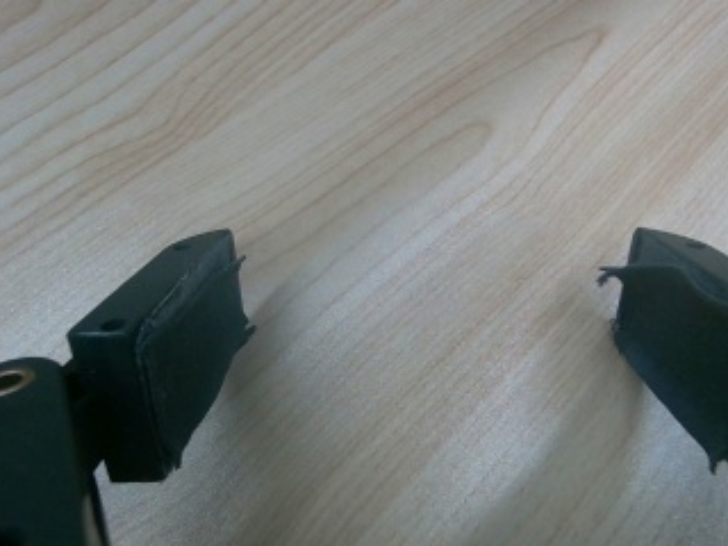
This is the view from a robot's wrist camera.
Verify: the spot at pixel 428,369 has smaller depth from the camera than the spot at pixel 540,135.
yes

Compute the depth of the spot at pixel 292,351 in camera coordinates. [cm] Leave out the unit.
10.3

How far are the spot at pixel 513,249 and the spot at pixel 280,274 from each other (cm)? Leave out the unit.
5.2

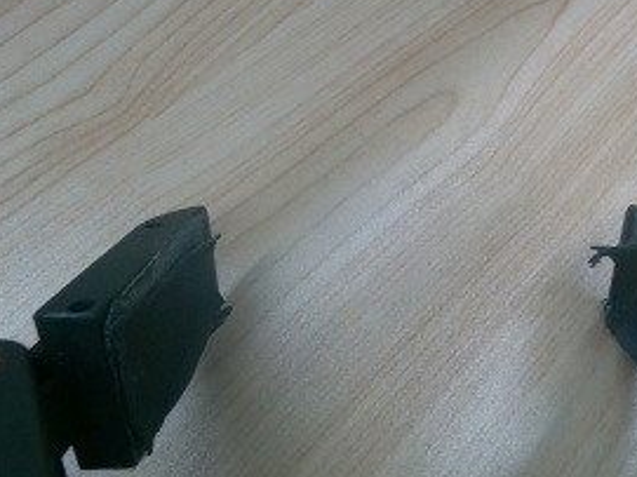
Verify: the spot at pixel 111,273 has smaller depth from the camera than the spot at pixel 309,184.
yes

Compute the depth of the spot at pixel 410,3 in camera coordinates. [cm] Leave out the unit.
13.6

How far are the spot at pixel 81,475 and the spot at pixel 398,163 from each other (cm)? Leave out the unit.
8.8

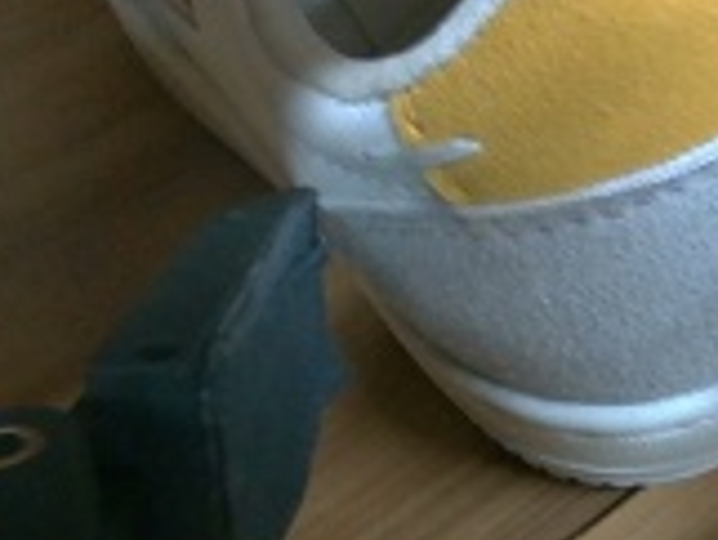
Verify: the spot at pixel 421,60 has smaller depth from the camera than the spot at pixel 622,502.
yes

Compute the depth of the spot at pixel 711,95 in camera coordinates. [cm] Leave out the unit.
7.3

How far are the spot at pixel 711,95 and the spot at pixel 234,515 from each other (cm)? Leave out the unit.
5.0

